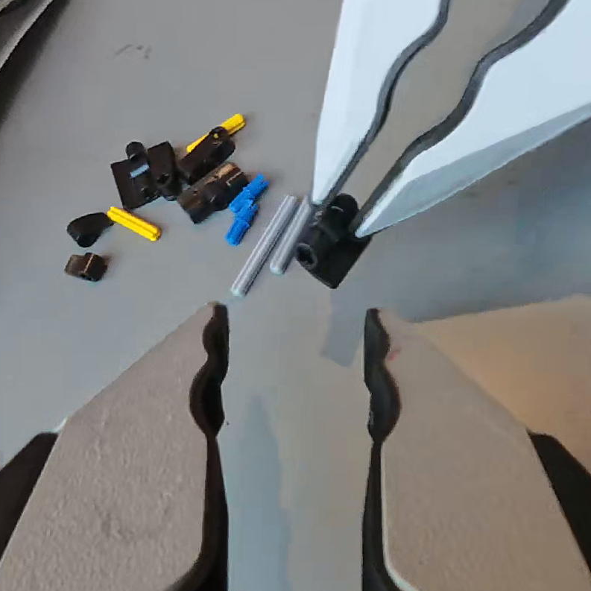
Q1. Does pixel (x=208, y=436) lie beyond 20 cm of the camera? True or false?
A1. false

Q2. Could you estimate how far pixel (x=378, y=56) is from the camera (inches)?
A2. It's about 5.5 in away.

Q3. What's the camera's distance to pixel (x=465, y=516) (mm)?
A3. Close to 76 mm.

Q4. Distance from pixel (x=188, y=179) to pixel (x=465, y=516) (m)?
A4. It's about 0.171 m.

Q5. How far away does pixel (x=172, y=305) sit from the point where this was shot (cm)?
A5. Its depth is about 20.2 cm.

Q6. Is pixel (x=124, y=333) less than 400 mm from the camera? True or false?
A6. true

